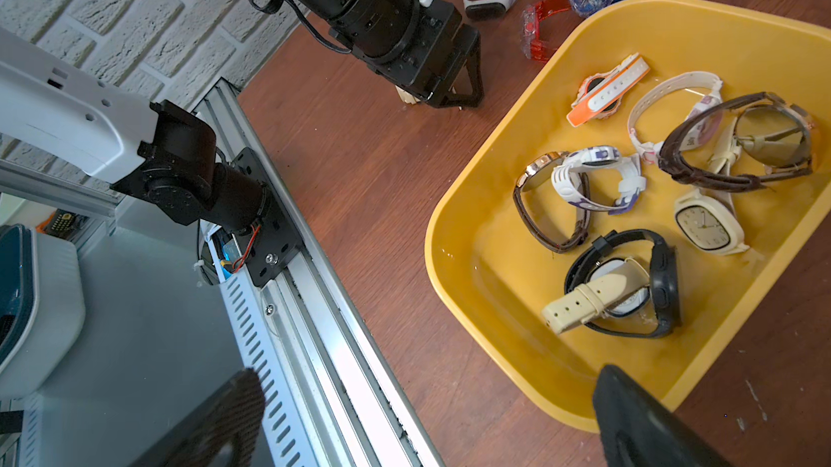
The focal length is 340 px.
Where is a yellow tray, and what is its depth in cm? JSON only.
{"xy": [494, 274], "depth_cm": 27.2}
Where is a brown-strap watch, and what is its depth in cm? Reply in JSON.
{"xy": [538, 172], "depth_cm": 25.9}
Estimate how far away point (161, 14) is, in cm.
50.6
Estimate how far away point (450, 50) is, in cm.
26.8
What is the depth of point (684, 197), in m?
0.215
